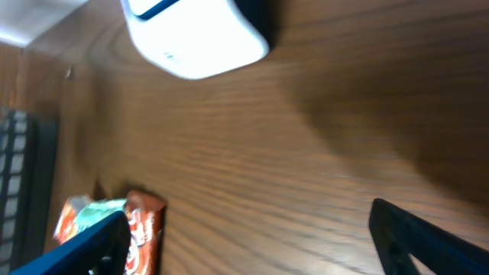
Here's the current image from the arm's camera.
left/right distance from the fingertips to the red snack packet at pixel (145,205)
Left: 9.4 cm

if the hand moves 5 cm straight ahead, does it still fall short of the red snack packet at pixel (145,205)
Yes

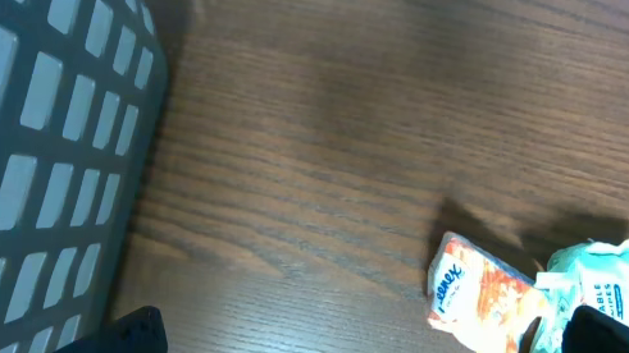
left/right distance from the fingertips to the snack at pixel (490,303)
Right: 6.6 cm

if the hand moves 20 cm straight ahead, does it still fall short of the snack at pixel (490,303)
No

